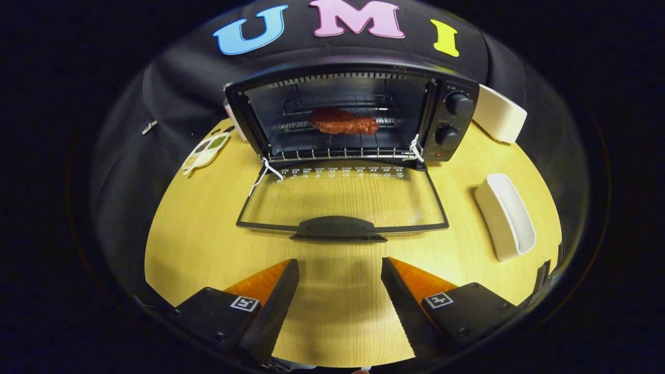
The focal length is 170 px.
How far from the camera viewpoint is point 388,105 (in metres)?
0.31

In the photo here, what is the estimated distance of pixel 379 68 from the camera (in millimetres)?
130

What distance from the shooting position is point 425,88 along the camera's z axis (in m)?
0.15

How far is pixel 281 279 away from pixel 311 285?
0.09m

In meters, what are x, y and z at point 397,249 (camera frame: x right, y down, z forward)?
(0.074, 0.079, 0.193)

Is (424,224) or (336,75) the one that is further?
(424,224)

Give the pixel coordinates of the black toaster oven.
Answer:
(353, 117)

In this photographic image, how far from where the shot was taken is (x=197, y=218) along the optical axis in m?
0.26

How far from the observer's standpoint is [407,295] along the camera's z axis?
3.09 inches

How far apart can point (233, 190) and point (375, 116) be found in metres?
0.32

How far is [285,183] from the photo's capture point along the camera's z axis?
10.79 inches

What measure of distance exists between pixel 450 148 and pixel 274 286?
28.3 cm

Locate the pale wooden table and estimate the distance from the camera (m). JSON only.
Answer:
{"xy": [197, 234], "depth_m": 0.236}

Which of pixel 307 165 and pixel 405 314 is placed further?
pixel 307 165

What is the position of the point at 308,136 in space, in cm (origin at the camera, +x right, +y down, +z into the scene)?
(-5.6, -12.8, 30.9)

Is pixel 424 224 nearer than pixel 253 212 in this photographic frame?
Yes

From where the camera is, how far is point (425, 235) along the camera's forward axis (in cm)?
19.8

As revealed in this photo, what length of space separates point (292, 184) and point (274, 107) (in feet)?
0.55

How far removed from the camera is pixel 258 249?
0.698 ft
